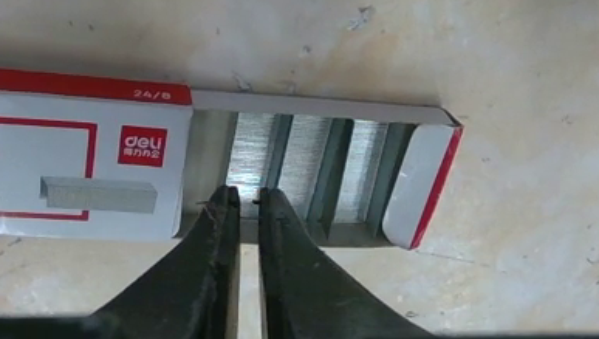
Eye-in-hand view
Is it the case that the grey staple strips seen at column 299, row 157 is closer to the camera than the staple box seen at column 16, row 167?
no
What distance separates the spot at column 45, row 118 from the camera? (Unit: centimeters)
13.5 cm
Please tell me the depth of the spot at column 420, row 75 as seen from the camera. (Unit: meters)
0.161 m
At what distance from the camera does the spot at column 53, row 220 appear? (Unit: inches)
6.0 in
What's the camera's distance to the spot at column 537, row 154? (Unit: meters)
0.182 m
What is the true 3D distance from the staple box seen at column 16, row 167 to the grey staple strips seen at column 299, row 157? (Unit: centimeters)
6.5 cm
